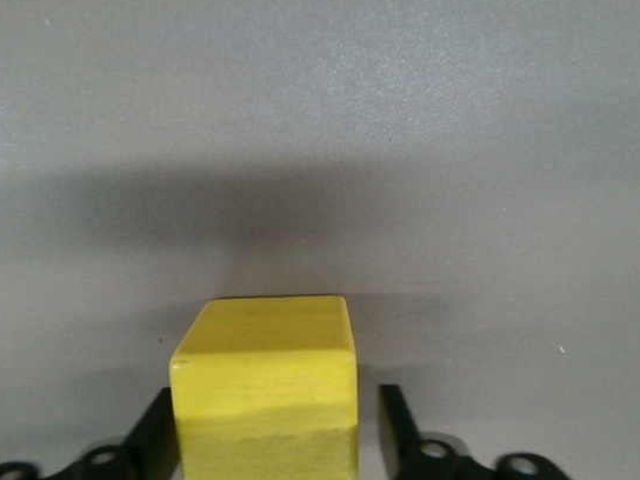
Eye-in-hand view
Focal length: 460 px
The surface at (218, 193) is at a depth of 15.5 cm.
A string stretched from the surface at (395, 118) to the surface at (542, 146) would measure 5.0 cm.
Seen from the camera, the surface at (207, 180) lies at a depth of 15.4 cm.
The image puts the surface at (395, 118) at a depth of 15.0 cm.
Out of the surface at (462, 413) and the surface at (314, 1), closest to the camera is the surface at (314, 1).
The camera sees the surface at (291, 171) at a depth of 15.4 cm.
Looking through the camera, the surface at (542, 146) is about 15.3 cm away.
